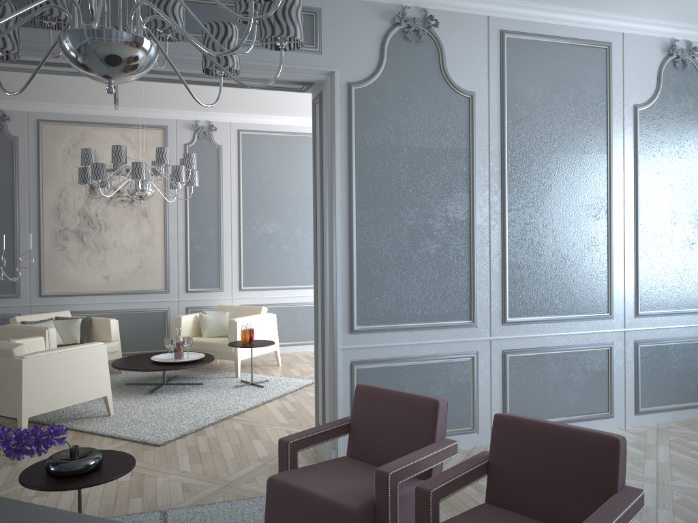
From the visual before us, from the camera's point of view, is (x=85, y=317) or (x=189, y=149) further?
(x=189, y=149)

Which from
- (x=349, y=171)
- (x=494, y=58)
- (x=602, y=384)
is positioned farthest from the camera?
(x=602, y=384)

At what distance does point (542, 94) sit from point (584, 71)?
36 cm

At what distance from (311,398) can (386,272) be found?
1.84 metres

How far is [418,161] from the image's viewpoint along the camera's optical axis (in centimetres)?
360

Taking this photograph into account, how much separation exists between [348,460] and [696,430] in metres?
2.73

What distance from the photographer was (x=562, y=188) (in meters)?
3.91

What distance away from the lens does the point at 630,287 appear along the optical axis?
4083 millimetres

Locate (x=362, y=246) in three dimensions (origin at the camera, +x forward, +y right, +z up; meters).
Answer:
(3.49, 0.08, 0.03)

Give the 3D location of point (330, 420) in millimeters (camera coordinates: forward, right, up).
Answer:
(3449, -107, -968)

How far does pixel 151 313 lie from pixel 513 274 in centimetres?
428

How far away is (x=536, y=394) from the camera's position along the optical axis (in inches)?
152

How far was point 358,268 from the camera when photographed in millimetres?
3484

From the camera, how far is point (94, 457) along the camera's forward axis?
231 cm

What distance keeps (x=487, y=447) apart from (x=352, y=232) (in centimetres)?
157

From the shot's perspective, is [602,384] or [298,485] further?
[602,384]

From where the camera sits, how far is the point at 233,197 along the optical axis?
687 centimetres

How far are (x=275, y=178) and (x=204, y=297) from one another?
1578mm

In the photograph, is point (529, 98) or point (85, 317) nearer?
point (529, 98)

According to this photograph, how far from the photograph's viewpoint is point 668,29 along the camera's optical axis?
4153 mm

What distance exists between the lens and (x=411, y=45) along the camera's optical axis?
358 centimetres

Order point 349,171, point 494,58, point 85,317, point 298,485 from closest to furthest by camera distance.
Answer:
point 298,485, point 349,171, point 494,58, point 85,317

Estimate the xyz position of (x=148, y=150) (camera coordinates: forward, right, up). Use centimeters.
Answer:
(659, -218, 110)
